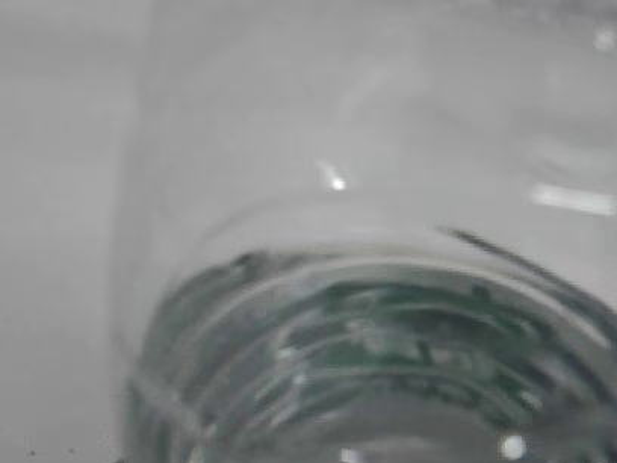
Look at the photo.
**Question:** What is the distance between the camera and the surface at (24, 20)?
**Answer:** About 0.363m.

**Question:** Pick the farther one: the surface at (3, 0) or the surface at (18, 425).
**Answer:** The surface at (3, 0).

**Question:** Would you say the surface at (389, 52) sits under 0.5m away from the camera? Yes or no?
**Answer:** Yes.

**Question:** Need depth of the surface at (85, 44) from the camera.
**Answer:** About 0.344m.

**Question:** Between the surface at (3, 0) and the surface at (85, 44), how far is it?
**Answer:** About 0.070m.

